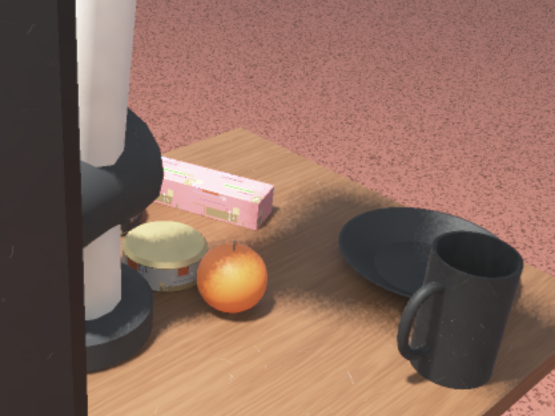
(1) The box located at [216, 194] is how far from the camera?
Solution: 89.3 centimetres
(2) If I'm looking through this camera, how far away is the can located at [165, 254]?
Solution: 77.4 centimetres
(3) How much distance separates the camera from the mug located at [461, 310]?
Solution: 66.6 centimetres
